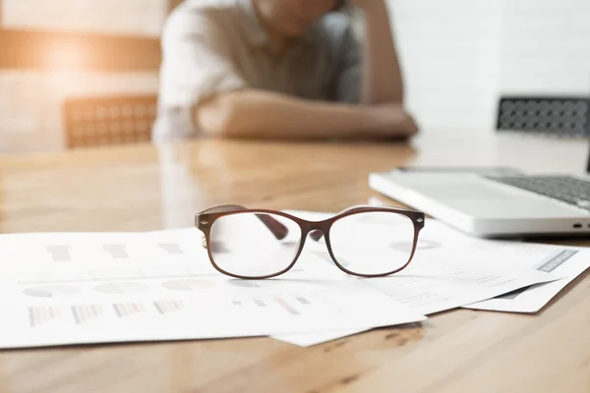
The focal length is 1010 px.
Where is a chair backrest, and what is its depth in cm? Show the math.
Location: (108, 120)
Opposite edges: (64, 125), (155, 115)
Apparent span = √((155 - 64)² + (125 - 115)²) = 92 px
Real span ≈ 19.4 cm
Distance from the camera = focal length × real span / apparent span = 1010 × 19.4 / 92 = 213.0 cm
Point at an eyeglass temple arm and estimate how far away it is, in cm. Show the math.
Location: (264, 218)
Opposite edges: (202, 211), (288, 231)
Apparent span = √((288 - 202)² + (231 - 211)²) = 88 px
Real span ≈ 6.0 cm
Distance from the camera = focal length × real span / apparent span = 1010 × 6.0 / 88 = 68.9 cm
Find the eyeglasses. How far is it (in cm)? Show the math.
Location: (289, 234)
Opposite edges: (205, 240), (417, 240)
Apparent span = 417 - 205 = 212 px
Real span ≈ 14.0 cm
Distance from the camera = focal length × real span / apparent span = 1010 × 14.0 / 212 = 66.7 cm
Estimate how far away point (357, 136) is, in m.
1.607
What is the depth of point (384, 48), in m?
1.936
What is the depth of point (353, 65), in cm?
211.8
